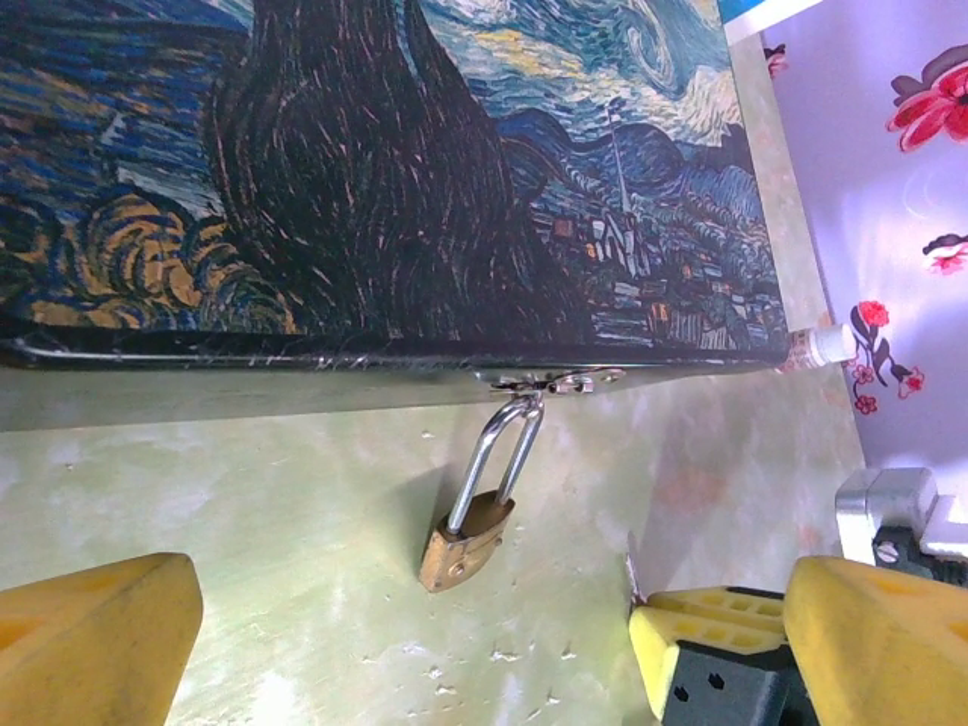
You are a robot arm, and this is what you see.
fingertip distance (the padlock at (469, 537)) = 8.4 centimetres
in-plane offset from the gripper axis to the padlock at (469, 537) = 0.7 centimetres to the left / 5.9 centimetres down
